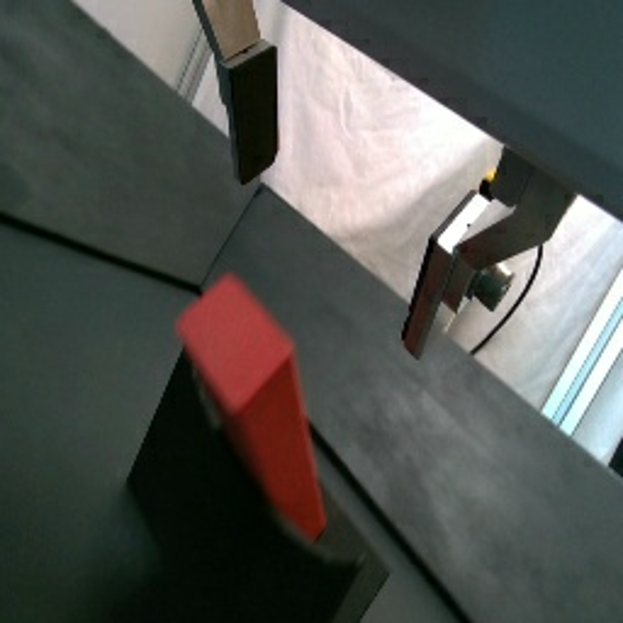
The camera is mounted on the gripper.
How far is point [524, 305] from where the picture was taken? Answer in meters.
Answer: roughly 0.532 meters
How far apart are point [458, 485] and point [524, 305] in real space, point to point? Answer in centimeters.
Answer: roughly 26.1 centimeters
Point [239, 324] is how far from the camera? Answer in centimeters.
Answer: roughly 13.7 centimeters
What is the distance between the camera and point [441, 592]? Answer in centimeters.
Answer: roughly 32.8 centimeters
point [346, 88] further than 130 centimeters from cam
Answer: no
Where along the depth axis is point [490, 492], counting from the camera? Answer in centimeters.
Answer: roughly 37.0 centimeters
